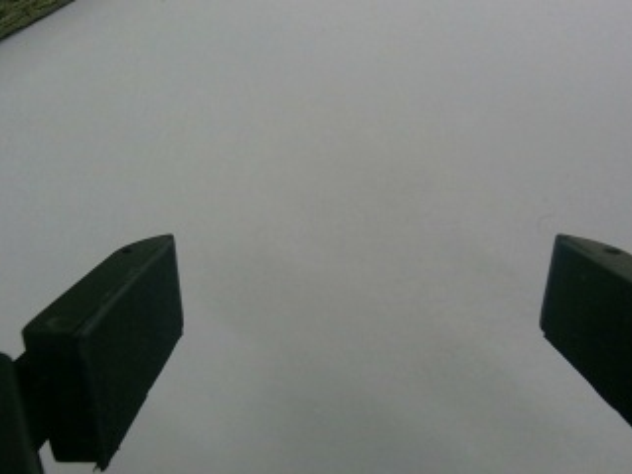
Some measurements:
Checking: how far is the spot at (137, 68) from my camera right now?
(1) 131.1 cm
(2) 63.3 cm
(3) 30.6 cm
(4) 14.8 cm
3
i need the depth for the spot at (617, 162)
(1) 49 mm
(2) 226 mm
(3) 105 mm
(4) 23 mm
2
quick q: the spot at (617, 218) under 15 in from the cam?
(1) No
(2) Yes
2
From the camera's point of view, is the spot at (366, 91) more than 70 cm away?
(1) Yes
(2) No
2
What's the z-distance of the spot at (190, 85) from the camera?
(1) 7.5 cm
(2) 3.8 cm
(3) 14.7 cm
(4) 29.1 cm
4
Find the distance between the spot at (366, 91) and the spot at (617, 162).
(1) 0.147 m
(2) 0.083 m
1
